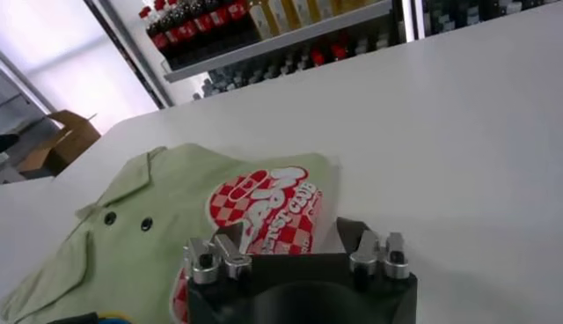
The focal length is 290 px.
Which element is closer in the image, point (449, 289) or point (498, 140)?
point (449, 289)

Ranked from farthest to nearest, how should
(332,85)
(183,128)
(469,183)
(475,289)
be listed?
(183,128)
(332,85)
(469,183)
(475,289)

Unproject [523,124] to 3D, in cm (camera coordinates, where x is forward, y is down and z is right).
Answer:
(24.8, -3.7, 20.8)

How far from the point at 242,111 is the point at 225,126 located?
0.138 feet

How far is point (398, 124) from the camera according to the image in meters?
0.31

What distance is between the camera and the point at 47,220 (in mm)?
461

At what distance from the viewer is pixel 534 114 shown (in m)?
0.25

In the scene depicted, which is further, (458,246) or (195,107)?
(195,107)

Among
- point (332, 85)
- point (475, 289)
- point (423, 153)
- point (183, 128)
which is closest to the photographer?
point (475, 289)

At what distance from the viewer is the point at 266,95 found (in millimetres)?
504

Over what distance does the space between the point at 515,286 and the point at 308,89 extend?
0.36 metres

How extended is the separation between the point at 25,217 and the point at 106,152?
17.4 centimetres

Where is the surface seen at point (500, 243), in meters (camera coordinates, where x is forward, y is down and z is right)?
(0.185, 0.049, 0.139)

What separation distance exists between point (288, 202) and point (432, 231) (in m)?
0.11

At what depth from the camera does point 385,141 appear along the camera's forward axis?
0.992 ft

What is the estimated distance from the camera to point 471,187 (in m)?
0.22

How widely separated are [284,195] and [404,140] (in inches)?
5.37

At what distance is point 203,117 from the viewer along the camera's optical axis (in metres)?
0.54

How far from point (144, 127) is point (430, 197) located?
23.12 inches

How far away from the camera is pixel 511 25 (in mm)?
372

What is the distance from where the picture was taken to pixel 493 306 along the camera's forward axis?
16.1cm

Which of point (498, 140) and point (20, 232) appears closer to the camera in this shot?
point (498, 140)

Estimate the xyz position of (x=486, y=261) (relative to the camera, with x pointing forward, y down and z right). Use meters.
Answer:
(0.180, 0.059, 0.127)
